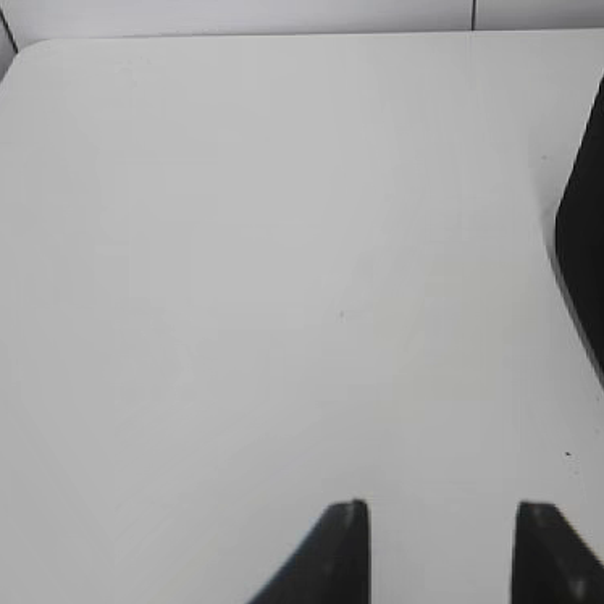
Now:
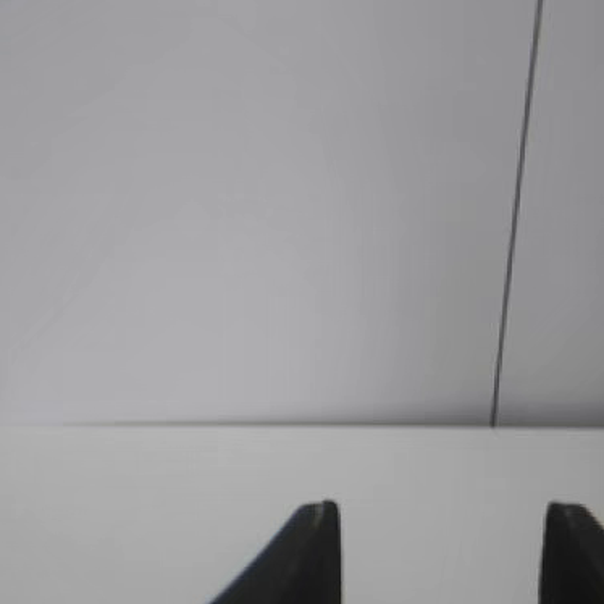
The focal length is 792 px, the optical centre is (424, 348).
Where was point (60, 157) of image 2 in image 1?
out of view
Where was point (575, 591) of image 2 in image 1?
on the gripper
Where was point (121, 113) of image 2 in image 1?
out of view
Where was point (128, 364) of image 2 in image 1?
out of view
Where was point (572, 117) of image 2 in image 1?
out of view
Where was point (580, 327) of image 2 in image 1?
out of view
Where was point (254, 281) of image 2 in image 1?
out of view
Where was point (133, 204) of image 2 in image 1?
out of view
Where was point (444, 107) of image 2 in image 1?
out of view
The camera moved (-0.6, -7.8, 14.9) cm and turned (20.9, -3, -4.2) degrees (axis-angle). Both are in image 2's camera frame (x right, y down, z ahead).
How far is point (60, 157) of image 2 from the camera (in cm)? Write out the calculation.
In image 1: out of view, so can't triangulate
Estimated depth ≈ 52.0 cm
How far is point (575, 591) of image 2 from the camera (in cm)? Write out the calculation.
In image 1: it moves with the camera, so can't triangulate
Estimated depth ≈ 9.6 cm
